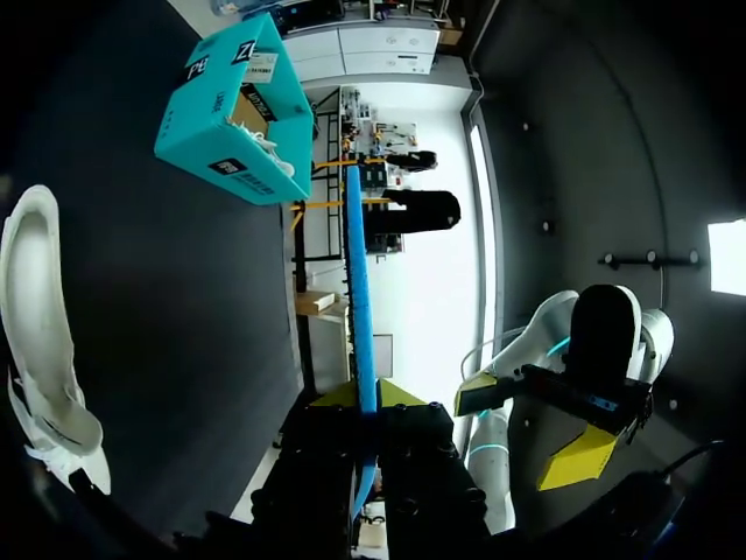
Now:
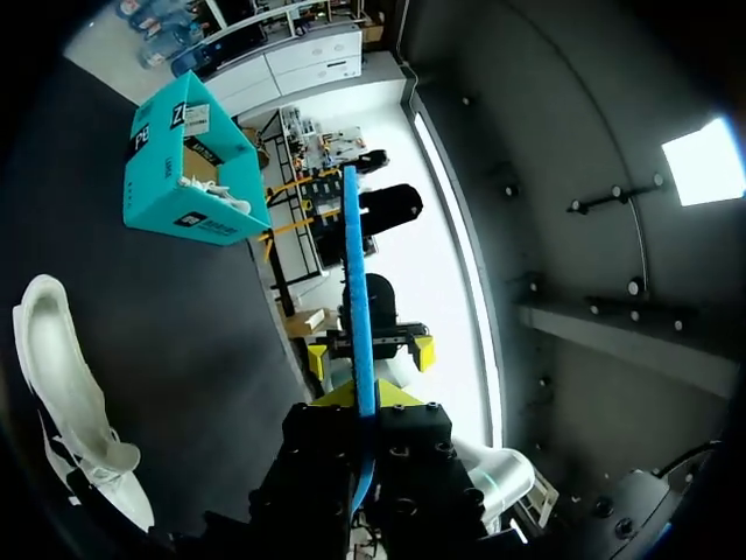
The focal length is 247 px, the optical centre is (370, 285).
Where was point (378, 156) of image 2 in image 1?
[427, 158]
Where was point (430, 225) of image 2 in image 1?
[462, 240]
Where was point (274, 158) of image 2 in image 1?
[324, 133]
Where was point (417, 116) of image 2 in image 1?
[475, 128]
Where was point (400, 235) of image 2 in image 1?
[430, 241]
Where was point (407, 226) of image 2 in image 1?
[439, 234]
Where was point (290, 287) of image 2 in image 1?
[308, 264]
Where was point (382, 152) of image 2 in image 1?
[432, 154]
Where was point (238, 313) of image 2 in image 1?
[252, 278]
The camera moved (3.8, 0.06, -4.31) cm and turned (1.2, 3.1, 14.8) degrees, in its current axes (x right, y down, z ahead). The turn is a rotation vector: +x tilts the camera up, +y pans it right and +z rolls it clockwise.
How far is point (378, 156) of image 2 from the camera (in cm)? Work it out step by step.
In image 1: (427, 158)
Lens distortion: too large to triangulate
Depth ~ 246.1 cm
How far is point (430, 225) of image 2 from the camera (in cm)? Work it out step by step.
In image 1: (462, 240)
Lens distortion: small
Corrected for the turn = (462, 240) rotated by (-1.2, -3.1, -14.8) degrees = (433, 226)
Parallax in x = 433 - 430 = 3 px, too small to triangulate
Depth ~ 324.6 cm
